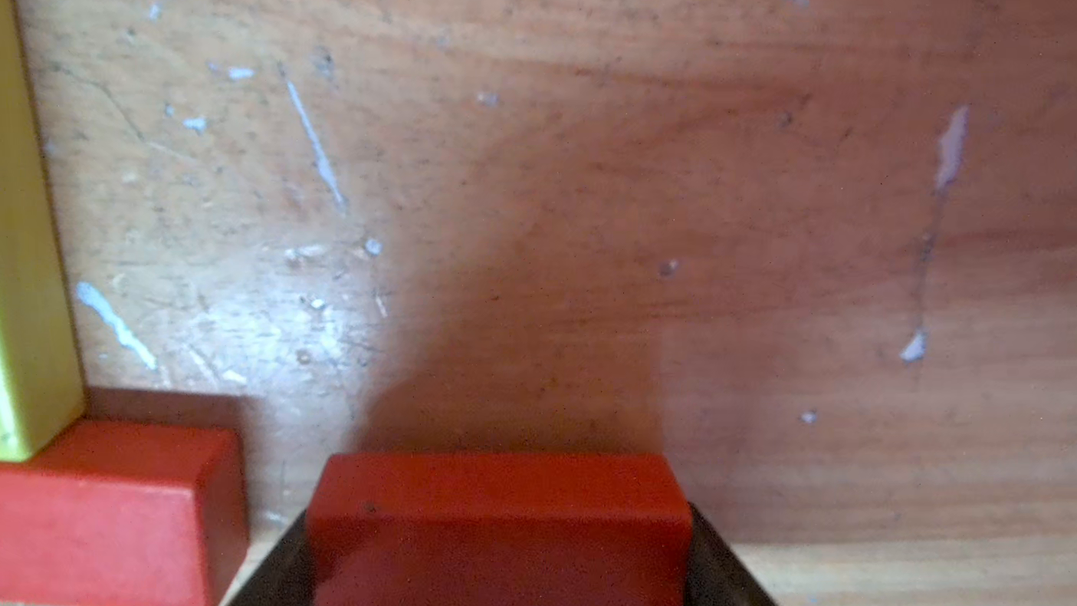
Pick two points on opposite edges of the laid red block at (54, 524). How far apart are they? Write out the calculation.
Real size ≈ 3.0 cm
Endpoints: (49, 604), (60, 435)
Apparent size = sqrt((60 - 49)^2 + (604 - 435)^2) = 169 px
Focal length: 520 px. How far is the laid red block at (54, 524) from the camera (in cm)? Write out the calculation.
Distance from the camera = focal length * real size / apparent size = 520 * 3.0 / 169 = 9.2 cm
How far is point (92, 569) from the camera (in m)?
0.095
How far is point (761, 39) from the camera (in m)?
0.084
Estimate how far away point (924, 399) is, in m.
0.099
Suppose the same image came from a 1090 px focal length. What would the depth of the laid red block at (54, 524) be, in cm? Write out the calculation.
Distance from the camera = focal length * real size / apparent size = 1090 * 3.0 / 169 = 19.3 cm
